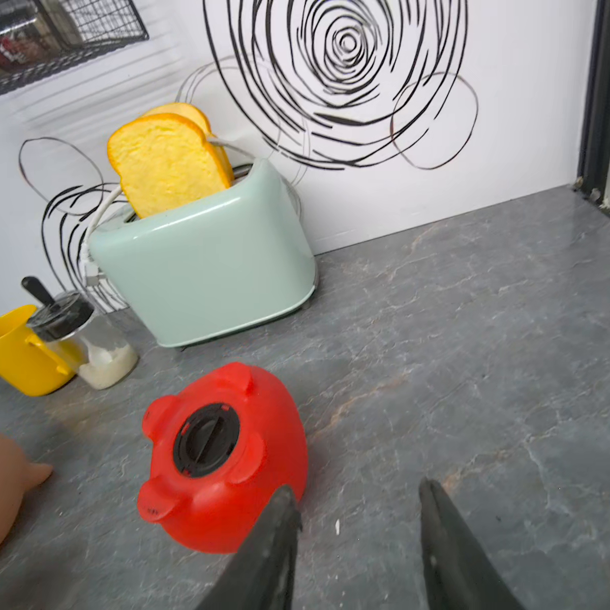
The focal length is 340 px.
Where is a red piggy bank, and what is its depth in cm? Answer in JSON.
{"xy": [226, 435], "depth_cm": 21.4}
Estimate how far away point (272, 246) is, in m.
0.383
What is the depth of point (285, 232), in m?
0.397
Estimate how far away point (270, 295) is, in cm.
41.1
